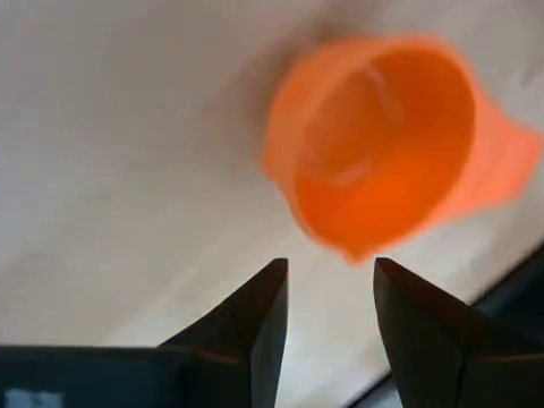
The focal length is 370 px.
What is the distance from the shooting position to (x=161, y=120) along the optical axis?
0.394 ft

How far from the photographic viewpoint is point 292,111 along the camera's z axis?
0.114 metres

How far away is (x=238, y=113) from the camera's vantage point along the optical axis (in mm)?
128

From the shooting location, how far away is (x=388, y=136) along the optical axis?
142 mm

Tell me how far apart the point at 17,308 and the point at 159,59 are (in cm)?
10.1

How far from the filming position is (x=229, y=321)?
0.067 metres

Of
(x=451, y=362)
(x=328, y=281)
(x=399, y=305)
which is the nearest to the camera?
(x=451, y=362)

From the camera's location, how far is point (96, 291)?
0.468 feet

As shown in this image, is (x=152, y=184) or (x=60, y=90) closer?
(x=60, y=90)

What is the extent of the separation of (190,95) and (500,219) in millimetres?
201

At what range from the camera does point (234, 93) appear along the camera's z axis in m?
0.124

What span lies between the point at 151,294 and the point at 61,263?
35 mm

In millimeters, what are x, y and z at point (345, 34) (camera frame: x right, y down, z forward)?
(26, -60, 128)

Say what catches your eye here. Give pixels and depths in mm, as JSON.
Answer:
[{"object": "orange cup", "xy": [384, 143], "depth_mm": 143}]

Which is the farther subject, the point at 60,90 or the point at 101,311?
the point at 101,311

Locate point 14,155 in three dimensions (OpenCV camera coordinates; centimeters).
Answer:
(-7.4, -1.4, 11.0)

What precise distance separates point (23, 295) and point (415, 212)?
0.141 meters

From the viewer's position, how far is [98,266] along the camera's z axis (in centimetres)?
13.7
